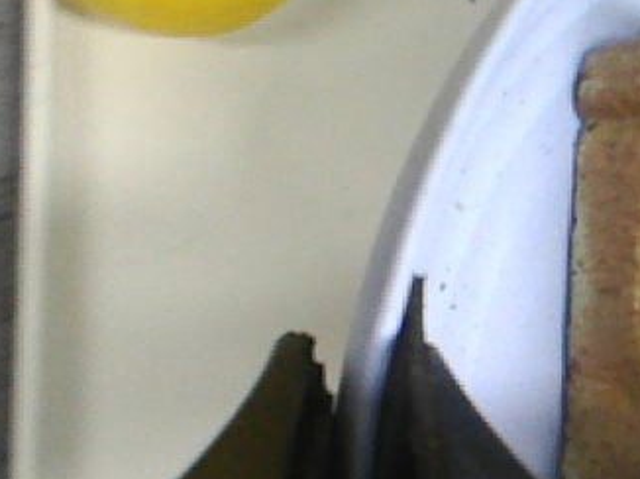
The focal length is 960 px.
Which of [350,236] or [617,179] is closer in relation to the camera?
[617,179]

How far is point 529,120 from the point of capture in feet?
0.55

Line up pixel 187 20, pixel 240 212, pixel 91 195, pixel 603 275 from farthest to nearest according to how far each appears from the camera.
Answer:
pixel 240 212 → pixel 91 195 → pixel 187 20 → pixel 603 275

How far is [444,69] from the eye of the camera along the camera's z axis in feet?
0.94

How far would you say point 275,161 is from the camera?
0.25 m

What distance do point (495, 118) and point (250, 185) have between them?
3.86 inches

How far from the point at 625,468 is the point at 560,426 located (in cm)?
1.5

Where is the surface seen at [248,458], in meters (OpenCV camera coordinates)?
(-0.007, 0.020, 0.091)

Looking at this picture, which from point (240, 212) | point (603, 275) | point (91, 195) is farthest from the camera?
point (240, 212)

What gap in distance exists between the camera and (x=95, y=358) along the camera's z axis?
21.7 centimetres

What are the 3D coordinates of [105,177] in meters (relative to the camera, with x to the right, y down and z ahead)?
(-0.049, -0.014, 0.224)

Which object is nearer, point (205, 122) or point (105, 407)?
point (105, 407)

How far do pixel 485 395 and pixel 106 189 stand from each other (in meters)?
0.11

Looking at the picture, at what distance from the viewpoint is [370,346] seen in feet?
0.38

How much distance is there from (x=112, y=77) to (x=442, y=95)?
0.12 meters

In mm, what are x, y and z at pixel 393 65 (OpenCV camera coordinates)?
(21, -50, 275)

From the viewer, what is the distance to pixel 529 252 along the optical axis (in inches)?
6.62

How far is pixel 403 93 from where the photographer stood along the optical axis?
275 mm

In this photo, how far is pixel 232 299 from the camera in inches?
9.32

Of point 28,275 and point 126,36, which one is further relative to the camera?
point 126,36

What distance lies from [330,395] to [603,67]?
87mm

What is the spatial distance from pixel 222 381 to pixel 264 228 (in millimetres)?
39

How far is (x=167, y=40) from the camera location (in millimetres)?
238
